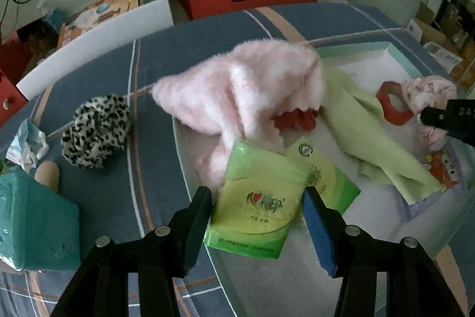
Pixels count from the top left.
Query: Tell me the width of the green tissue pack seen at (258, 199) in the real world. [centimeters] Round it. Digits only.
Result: 5
